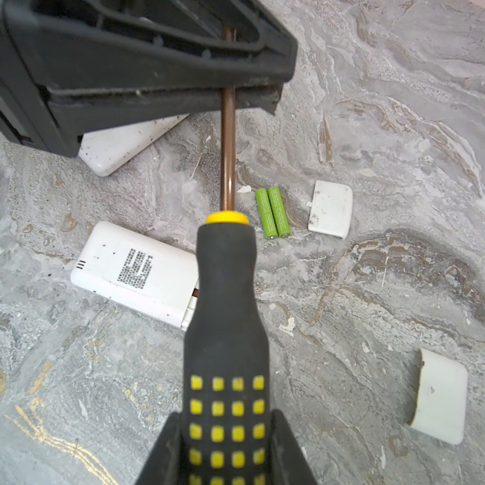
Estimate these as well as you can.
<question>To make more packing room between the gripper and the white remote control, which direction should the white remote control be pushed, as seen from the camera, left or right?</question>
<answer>left</answer>
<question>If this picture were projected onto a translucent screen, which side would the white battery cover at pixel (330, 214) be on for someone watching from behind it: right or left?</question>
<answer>left</answer>
